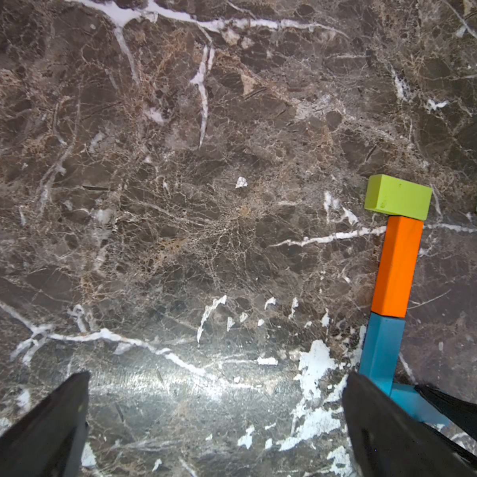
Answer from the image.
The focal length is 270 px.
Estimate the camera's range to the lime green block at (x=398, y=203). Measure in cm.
Looks like 24.7 cm.
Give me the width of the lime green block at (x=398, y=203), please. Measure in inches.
Somewhere near 1.3 in.
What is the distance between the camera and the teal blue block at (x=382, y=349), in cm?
Roughly 25.6 cm from the viewpoint.
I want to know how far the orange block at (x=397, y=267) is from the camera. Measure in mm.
The depth is 253 mm.
